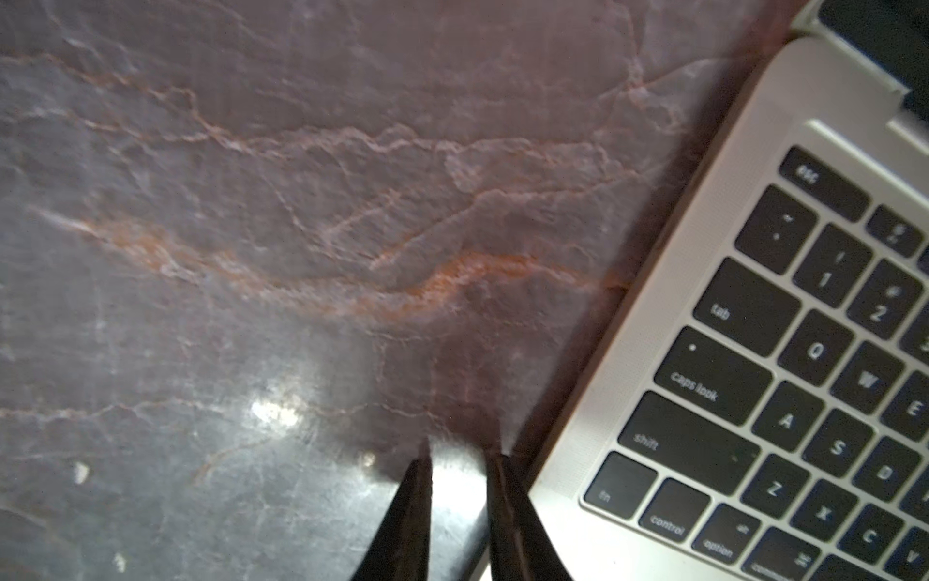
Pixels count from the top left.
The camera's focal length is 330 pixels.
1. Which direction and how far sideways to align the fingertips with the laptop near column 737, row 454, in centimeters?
Right by 8.0 centimeters
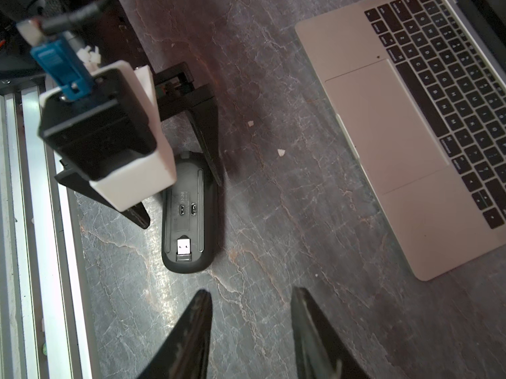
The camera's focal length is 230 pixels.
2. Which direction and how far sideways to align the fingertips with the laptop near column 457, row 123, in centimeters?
Right by 23.6 centimeters
